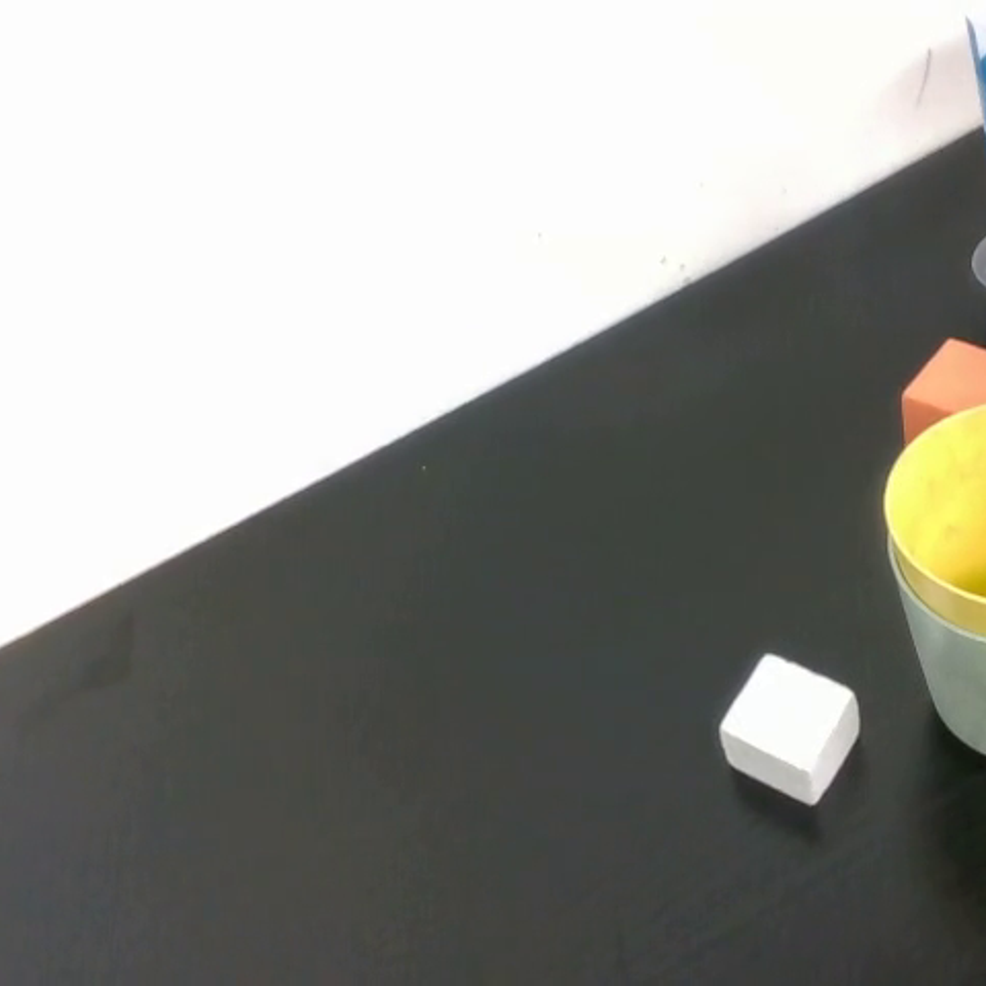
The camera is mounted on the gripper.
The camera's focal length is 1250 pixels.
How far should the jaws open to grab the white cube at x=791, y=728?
4.1 centimeters

